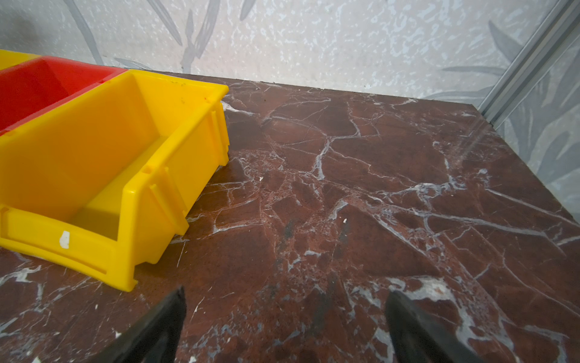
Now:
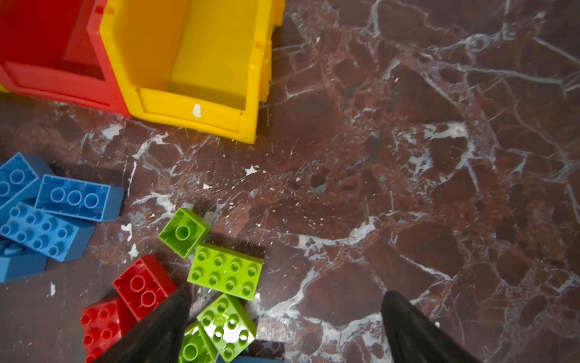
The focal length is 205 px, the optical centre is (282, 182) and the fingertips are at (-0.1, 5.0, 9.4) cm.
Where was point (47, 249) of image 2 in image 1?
out of view
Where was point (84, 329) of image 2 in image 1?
out of view
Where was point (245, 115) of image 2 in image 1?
[116, 248]
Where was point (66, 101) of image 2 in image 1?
out of view
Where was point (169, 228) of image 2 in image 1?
out of view
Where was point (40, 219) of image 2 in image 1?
out of view
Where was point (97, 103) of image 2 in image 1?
out of view
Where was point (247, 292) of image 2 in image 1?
out of view
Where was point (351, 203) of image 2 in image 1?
out of view
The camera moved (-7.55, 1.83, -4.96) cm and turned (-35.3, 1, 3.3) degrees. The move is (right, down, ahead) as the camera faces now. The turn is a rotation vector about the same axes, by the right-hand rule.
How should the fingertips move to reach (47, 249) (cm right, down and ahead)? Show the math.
Match in image 1: out of view, so can't triangulate
Depth by eye: about 19.0 cm
Right of the camera: about -21.9 cm
Down from the camera: about 5.8 cm
From the fingertips = (right, down, depth) - fingertips = (-21.9, 5.8, 19.0) - (-0.1, 5.0, 9.4) = (-21.8, 0.8, 9.6) cm
Would the fingertips close on that exact spot? no
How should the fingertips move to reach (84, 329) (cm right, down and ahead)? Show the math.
Match in image 1: out of view, so can't triangulate
Depth by eye: about 18.3 cm
Right of the camera: about -17.7 cm
Down from the camera: about 12.3 cm
From the fingertips = (right, down, depth) - fingertips = (-17.7, 12.3, 18.3) - (-0.1, 5.0, 9.4) = (-17.6, 7.3, 8.9) cm
Would the fingertips close on that exact spot? no
